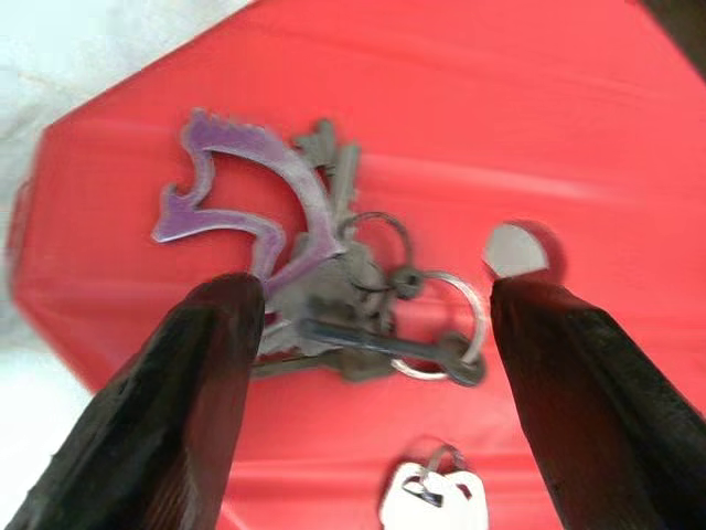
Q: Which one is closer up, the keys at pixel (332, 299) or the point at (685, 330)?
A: the keys at pixel (332, 299)
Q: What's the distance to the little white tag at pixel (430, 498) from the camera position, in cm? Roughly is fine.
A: 12 cm
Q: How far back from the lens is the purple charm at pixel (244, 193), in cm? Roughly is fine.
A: 13 cm
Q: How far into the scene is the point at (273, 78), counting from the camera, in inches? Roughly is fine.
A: 5 in
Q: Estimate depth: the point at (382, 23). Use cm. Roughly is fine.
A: 15 cm
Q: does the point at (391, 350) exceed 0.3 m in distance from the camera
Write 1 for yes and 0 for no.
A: 0
